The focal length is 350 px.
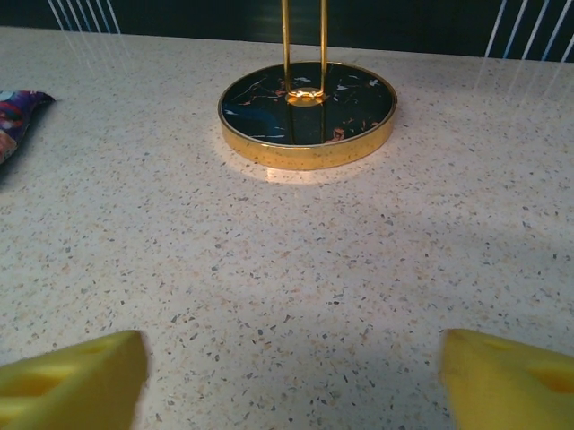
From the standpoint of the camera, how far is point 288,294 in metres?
0.194

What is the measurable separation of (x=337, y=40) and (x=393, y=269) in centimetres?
33.7

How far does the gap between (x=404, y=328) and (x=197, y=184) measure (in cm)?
17.5

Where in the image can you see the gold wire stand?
[307,112]

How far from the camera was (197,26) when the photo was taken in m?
0.475

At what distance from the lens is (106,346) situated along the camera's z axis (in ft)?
0.265

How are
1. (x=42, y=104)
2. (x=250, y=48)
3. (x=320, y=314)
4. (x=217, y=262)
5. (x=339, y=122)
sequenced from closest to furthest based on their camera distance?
(x=320, y=314) → (x=217, y=262) → (x=339, y=122) → (x=42, y=104) → (x=250, y=48)

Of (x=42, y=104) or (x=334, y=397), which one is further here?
(x=42, y=104)

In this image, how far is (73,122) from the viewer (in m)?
0.344

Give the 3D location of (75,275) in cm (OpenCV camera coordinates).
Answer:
(-13.0, 3.5, 21.2)

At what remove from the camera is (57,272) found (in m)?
0.215

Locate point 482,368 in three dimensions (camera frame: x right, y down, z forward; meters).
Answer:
(0.042, 0.032, 0.075)

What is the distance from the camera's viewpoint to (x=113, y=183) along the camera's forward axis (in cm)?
27.3

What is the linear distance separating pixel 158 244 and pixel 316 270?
103mm

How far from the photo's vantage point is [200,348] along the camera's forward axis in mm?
176

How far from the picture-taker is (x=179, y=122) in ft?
1.085

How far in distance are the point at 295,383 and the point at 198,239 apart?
109mm

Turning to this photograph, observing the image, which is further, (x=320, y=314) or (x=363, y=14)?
(x=363, y=14)
